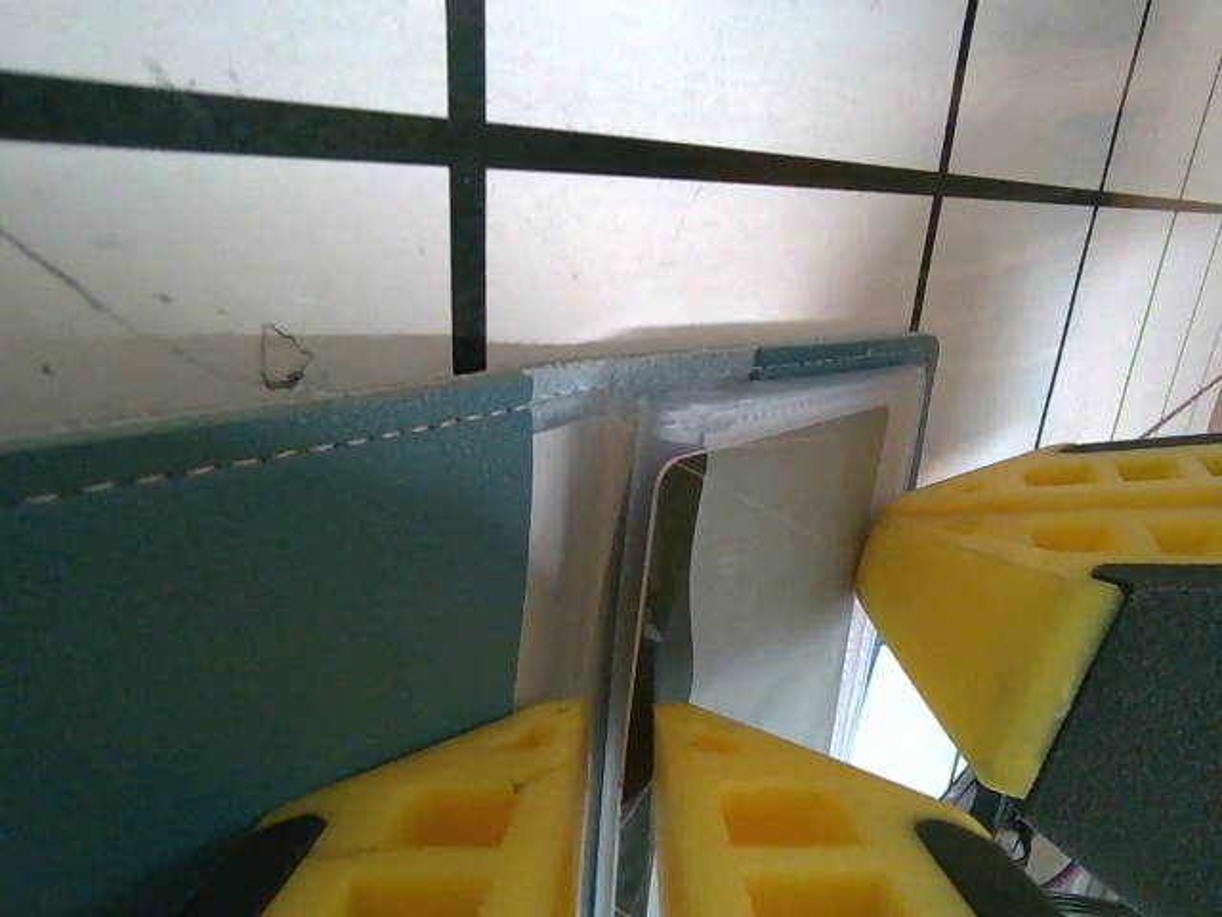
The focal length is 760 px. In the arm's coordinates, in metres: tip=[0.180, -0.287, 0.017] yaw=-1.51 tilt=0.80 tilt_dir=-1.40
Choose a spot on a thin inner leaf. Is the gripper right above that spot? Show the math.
Thin inner leaf: pixel (640, 575)
Going straight down, the gripper lands at: (618, 738)
Error right in the picture ≈ 0.004 m
Error up in the picture ≈ 0.021 m
Picture right, in the arm's axes = (cos(yaw), sin(yaw)) = (cos(-1.51), sin(-1.51)) = (0.061, -0.998)
Picture up, in the arm's axes = (-sin(yaw), cos(yaw)) = (0.998, 0.061)
Move = error right × picture right + error up × picture up = 0.004 × (0.061, -0.998) + 0.021 × (0.998, 0.061) = (0.021, -0.003) m
Target = tip + move = (0.180, -0.287) + (0.021, -0.003) = (0.201, -0.290) m
Length of the move = √(0.021² + (-0.003)²) = 0.021 m
Lined up (within 0.02 m)? 0.021 ≥ 0.02, so no
